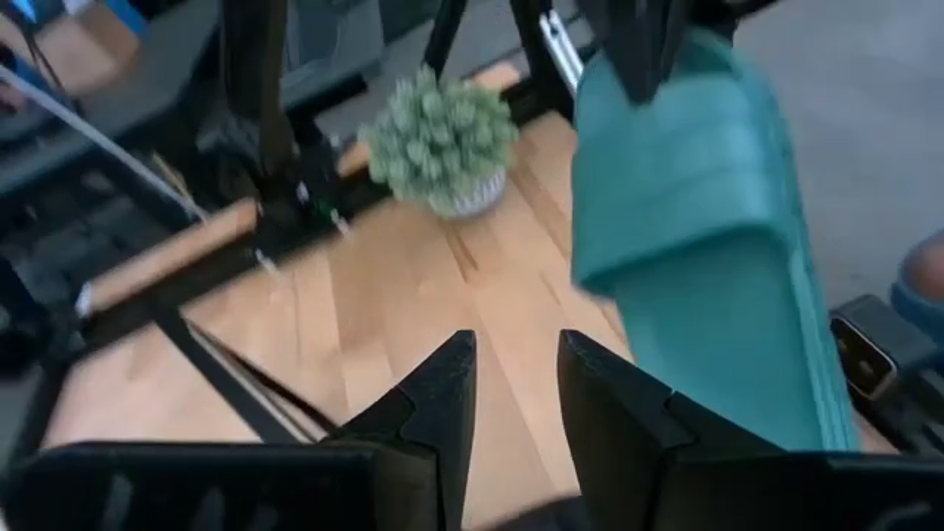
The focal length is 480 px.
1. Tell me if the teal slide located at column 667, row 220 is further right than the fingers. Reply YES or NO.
YES
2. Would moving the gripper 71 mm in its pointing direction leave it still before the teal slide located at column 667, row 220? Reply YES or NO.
YES
